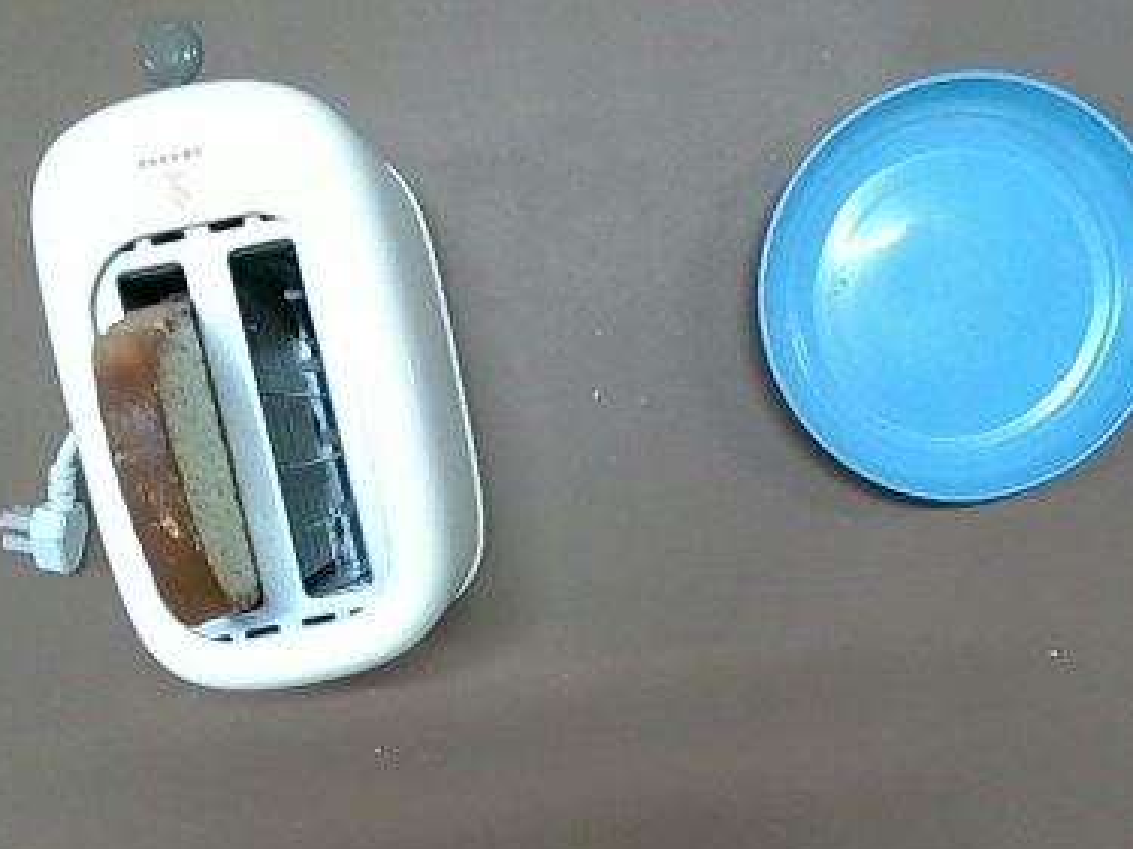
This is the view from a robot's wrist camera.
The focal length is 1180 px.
The blue plate at pixel (x=971, y=243) and the slice at pixel (x=152, y=367): distance? Give it in centimetres.
Answer: ~39.4 cm.
So how far away from us is the slice at pixel (x=152, y=367) in this picture? Give it in centimetres.
Answer: ~36.5 cm.
Tell me how wide the blue plate is. Give it in centimetres.
Answer: ~19.6 cm.
the toaster vs the blue plate, which is further away
Answer: The blue plate.
